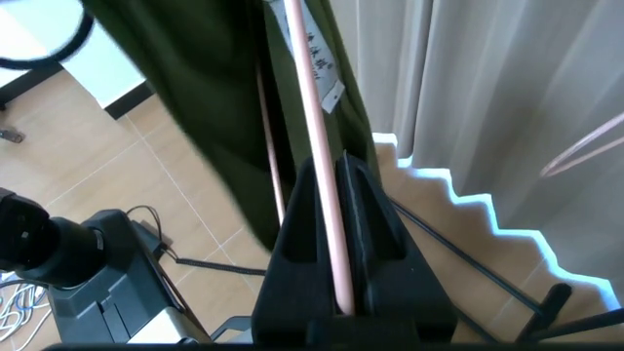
**For the spot at pixel column 171, row 216 and the spot at pixel column 55, row 74, whose distance to the camera is larger?**
spot at pixel column 55, row 74

**Could you estimate how far the spot at pixel column 485, row 195 is from the camera in cm? Just the number.**
106.8

**Camera-to-spot at pixel column 551, row 93 range in cm? Just the number.**
66.0

**Given the spot at pixel column 129, row 186 and the spot at pixel column 503, row 320, return the one closer to the camera.**
spot at pixel column 503, row 320

**What's the camera depth reading for the spot at pixel column 565, row 66 in cm? Just the number.**
60.6

